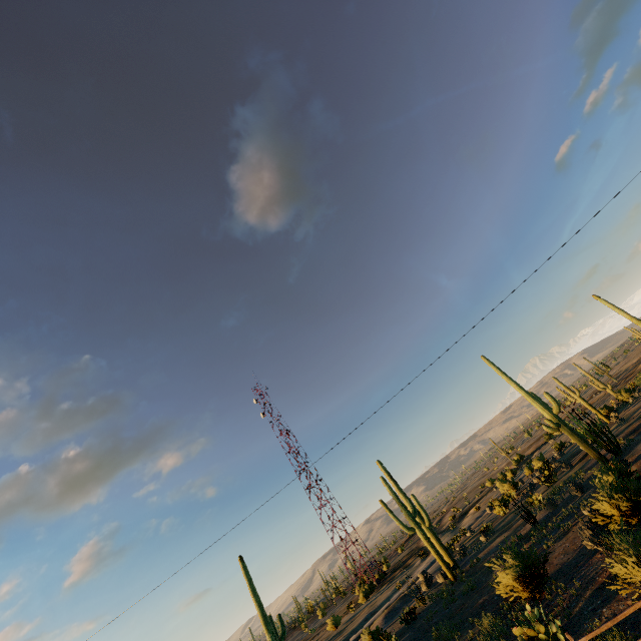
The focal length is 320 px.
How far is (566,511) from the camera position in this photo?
18.8 m

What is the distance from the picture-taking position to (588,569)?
465 inches

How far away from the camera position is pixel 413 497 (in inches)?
1088

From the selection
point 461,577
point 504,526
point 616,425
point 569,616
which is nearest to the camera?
point 569,616

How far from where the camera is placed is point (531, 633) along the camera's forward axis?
9.49m

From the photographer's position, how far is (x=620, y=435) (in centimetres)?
2742

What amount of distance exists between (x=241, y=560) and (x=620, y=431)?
3429cm

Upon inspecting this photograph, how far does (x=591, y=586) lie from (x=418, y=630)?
44.7ft

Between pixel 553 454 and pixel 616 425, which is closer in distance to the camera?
pixel 616 425

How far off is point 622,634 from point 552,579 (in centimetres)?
653

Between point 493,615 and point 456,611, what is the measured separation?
196 inches

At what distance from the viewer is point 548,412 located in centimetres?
2381

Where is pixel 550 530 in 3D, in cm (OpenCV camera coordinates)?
(1347, 1230, 1878)

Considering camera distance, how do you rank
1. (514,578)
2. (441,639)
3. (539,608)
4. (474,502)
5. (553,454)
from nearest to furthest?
(539,608), (514,578), (441,639), (553,454), (474,502)

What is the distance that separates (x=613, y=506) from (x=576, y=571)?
291 centimetres

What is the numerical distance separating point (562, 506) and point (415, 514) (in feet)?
32.5

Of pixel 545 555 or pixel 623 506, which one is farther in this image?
pixel 545 555

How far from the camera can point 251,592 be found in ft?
73.0

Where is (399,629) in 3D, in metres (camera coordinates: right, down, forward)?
(5.47, 21.50, 22.30)

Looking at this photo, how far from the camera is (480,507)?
58.2 m

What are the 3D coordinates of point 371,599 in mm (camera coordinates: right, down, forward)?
(8591, 47378, 54438)

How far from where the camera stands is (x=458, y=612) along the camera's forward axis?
17.6 meters

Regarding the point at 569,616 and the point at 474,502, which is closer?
the point at 569,616
